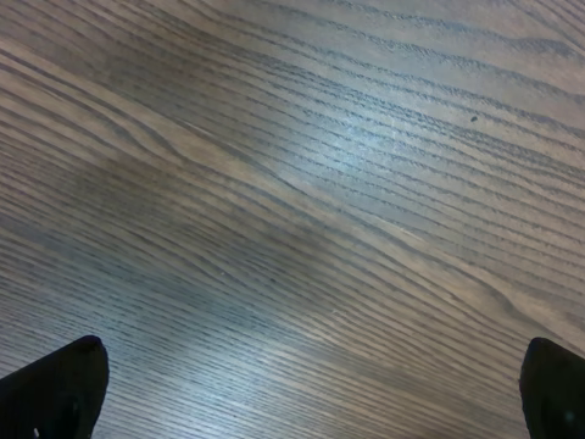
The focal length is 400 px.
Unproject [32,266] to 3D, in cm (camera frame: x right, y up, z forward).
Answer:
(-12.2, -2.2, 18.9)

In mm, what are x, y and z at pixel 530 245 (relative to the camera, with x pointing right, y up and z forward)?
(131, -14, 211)

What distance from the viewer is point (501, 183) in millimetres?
202

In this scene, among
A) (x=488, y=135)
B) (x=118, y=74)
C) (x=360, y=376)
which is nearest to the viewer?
(x=118, y=74)

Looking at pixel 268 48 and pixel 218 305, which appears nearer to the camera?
pixel 268 48

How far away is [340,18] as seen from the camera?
0.178 m

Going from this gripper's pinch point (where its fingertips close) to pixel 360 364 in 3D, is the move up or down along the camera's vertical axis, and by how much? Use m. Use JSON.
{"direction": "down", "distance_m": 0.046}

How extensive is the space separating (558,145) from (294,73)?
14.3 centimetres

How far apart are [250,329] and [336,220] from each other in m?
0.072

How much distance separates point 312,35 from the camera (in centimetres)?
17.8

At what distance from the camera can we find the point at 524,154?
0.655 feet

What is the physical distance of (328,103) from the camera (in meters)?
0.185

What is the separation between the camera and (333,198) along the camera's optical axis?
195mm

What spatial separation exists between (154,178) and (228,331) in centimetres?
8.5

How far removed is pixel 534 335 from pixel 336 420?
12.5cm

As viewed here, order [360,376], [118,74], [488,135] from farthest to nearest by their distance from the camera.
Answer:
1. [360,376]
2. [488,135]
3. [118,74]

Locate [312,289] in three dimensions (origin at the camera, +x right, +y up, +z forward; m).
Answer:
(0.011, -0.036, 0.205)

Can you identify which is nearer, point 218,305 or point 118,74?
point 118,74

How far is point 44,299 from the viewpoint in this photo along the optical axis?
193mm

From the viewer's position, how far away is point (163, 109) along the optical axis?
179mm

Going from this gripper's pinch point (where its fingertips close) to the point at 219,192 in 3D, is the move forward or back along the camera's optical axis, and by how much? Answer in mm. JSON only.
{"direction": "forward", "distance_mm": 94}

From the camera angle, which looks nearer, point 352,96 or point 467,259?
point 352,96

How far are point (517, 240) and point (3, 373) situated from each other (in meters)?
0.273

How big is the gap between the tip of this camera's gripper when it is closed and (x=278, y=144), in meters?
0.116

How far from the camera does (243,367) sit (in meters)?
0.211

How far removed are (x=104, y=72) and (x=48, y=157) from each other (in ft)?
0.150

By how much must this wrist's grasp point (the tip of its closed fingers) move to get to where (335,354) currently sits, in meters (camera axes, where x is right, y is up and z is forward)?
(0.021, -0.039, 0.119)
